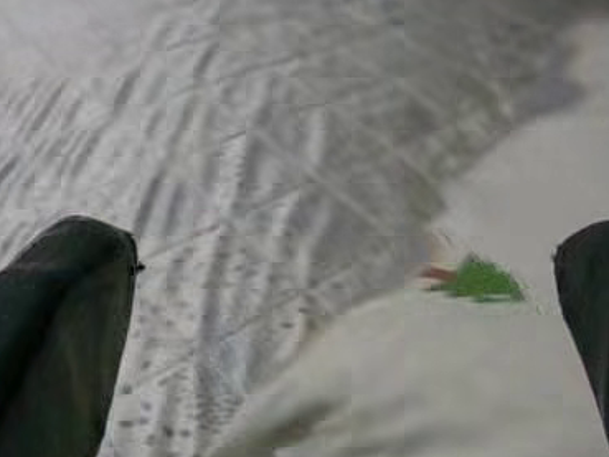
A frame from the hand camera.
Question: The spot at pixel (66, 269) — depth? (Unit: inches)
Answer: Around 3.0 in.

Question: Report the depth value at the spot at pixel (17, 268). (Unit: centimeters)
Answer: Estimated at 7.6 cm.

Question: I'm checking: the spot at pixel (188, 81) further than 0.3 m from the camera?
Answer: yes

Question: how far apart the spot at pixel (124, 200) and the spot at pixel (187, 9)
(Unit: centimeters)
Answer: About 37.7 cm, straight-line.

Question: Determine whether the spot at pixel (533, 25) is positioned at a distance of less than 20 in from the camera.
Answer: no

